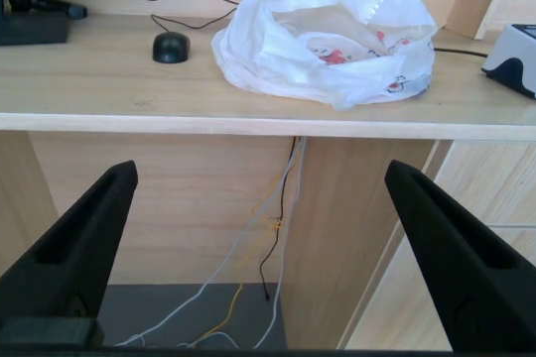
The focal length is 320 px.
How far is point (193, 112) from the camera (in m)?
0.324
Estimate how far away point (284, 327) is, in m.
1.071
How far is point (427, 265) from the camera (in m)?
0.102
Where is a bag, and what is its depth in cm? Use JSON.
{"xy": [337, 53], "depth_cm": 47.4}
